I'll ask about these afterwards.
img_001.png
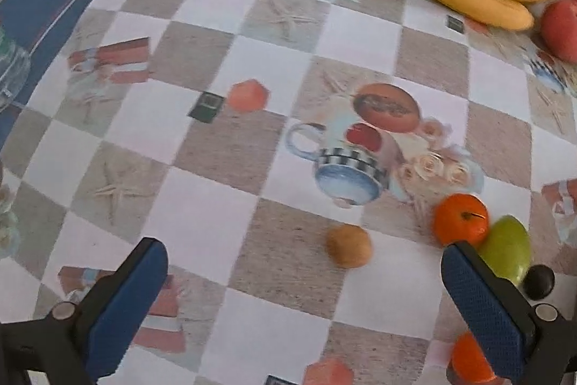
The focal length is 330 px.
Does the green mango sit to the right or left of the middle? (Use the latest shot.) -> right
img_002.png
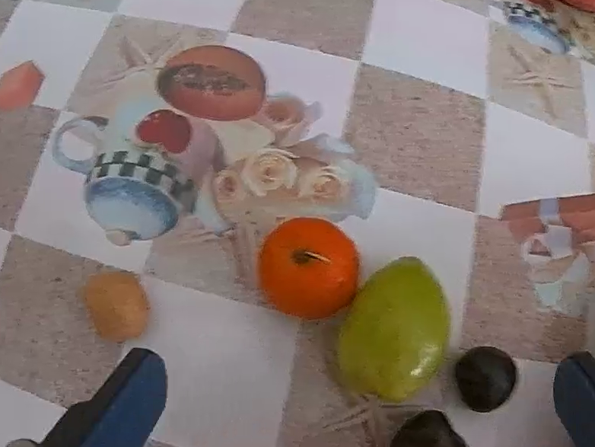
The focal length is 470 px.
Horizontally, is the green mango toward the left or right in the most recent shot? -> right
